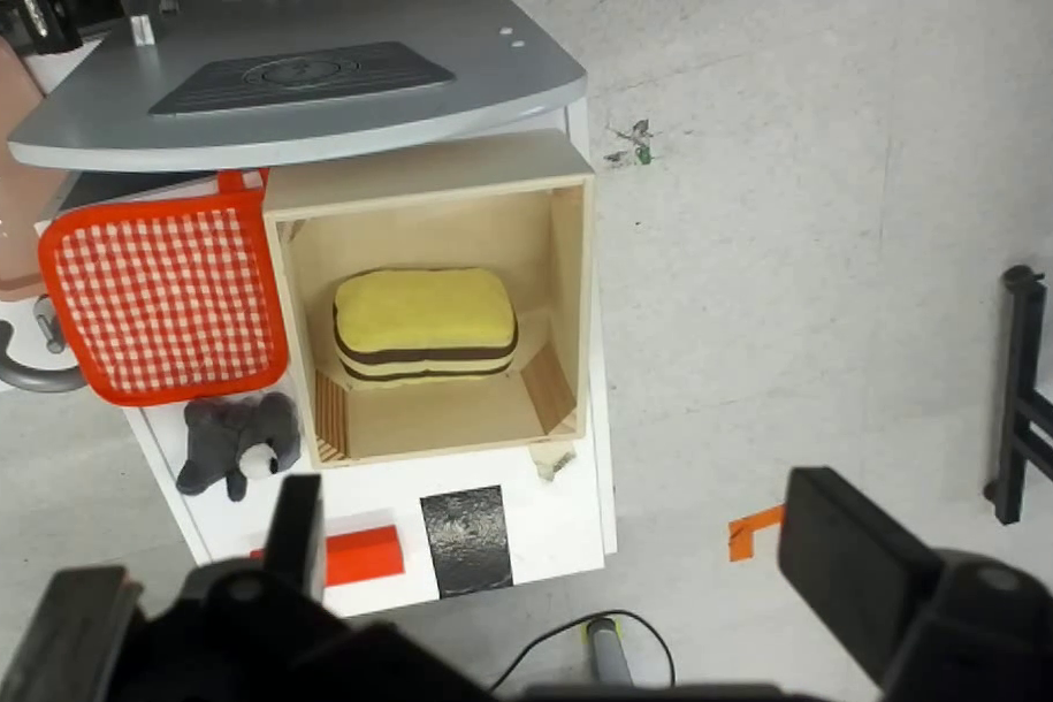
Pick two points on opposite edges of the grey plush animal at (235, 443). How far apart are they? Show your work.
Physical size: about 5.2 cm
Edge pixels: (229, 399), (243, 497)
Apparent size = sqrt((243 - 229)^2 + (497 - 399)^2) = 99 px
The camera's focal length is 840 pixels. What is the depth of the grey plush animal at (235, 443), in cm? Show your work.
Depth = focal length * physical size / apparent size = 840 * 5.2 / 99 = 44.1 cm
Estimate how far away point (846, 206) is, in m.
1.291
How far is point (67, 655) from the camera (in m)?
0.099
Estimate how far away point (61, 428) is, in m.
1.439
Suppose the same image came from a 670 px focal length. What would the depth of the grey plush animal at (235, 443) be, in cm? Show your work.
Depth = focal length * physical size / apparent size = 670 * 5.2 / 99 = 35.2 cm
